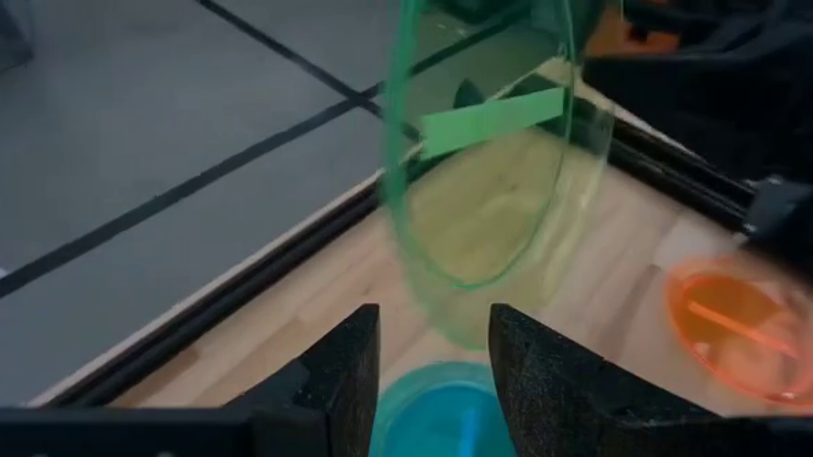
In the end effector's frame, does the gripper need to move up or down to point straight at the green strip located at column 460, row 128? Up.
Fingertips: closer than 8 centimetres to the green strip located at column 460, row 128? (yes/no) Yes.
